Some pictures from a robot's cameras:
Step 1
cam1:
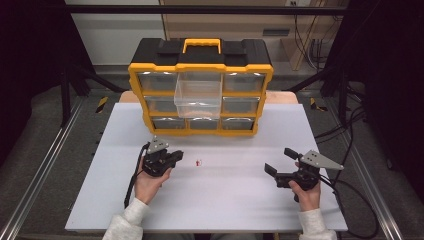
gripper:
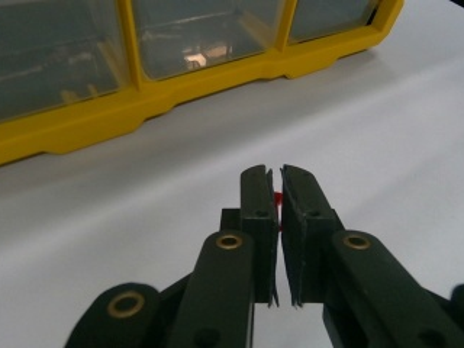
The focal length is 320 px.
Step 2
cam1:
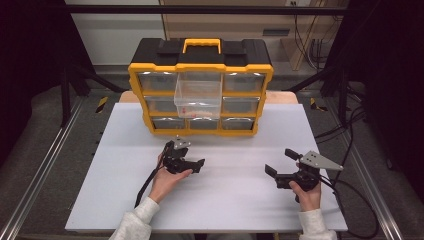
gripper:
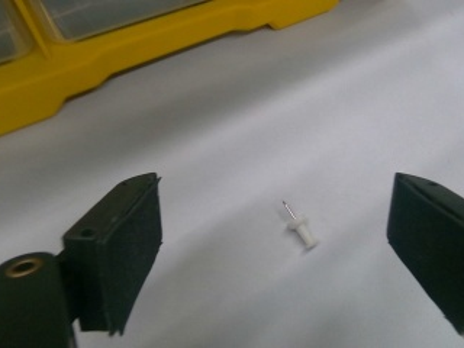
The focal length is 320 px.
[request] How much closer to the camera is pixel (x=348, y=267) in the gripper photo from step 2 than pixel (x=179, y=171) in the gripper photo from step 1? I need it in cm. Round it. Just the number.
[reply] 7
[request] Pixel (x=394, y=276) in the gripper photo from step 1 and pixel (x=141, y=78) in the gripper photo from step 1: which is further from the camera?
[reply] pixel (x=141, y=78) in the gripper photo from step 1
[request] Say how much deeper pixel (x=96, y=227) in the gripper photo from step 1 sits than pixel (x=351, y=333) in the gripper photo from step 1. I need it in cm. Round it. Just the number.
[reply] 11
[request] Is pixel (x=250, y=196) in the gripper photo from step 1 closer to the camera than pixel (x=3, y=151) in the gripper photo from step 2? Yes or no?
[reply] Yes.
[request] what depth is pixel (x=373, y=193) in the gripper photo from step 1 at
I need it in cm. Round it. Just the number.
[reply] 21
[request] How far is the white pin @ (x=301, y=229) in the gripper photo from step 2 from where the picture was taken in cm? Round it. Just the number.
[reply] 14
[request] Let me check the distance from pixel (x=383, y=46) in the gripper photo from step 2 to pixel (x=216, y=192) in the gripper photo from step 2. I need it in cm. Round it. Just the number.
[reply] 15
